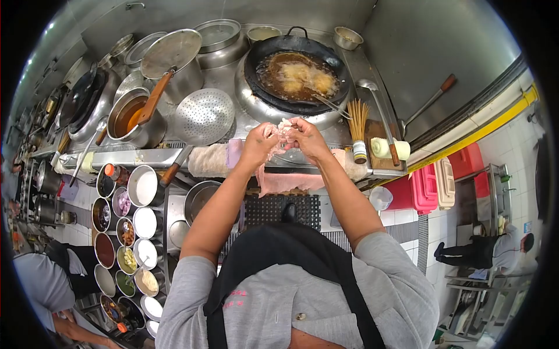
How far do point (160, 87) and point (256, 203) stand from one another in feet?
3.480

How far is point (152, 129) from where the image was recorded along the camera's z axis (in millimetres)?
604

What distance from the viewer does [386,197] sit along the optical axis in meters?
0.988

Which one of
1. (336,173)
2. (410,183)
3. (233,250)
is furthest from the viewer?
(410,183)

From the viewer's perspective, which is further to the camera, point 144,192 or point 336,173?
point 144,192

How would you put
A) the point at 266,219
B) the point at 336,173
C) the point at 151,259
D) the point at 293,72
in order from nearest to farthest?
the point at 336,173 → the point at 151,259 → the point at 293,72 → the point at 266,219

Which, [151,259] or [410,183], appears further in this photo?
[410,183]

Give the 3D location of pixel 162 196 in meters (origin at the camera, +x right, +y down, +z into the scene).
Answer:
(-0.431, 0.066, 0.576)

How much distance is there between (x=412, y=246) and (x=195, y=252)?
6.244 feet

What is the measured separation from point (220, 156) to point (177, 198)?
726 millimetres

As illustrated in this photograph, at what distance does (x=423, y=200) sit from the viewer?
34.22 inches

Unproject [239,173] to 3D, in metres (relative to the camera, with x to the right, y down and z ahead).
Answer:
(-0.081, -0.011, 0.392)

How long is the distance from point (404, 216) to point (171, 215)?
2018 mm

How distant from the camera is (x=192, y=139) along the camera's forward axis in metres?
0.632

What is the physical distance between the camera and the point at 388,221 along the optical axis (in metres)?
1.378

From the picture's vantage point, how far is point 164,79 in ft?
1.436

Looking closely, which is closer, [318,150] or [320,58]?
[318,150]

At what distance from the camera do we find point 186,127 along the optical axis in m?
0.648

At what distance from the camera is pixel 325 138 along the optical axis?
718mm

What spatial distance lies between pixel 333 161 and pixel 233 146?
0.312 metres

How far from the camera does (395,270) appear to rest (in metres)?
0.200

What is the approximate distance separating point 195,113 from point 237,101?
0.189m

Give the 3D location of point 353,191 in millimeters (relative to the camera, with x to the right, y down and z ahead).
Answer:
(178, 30, 388)
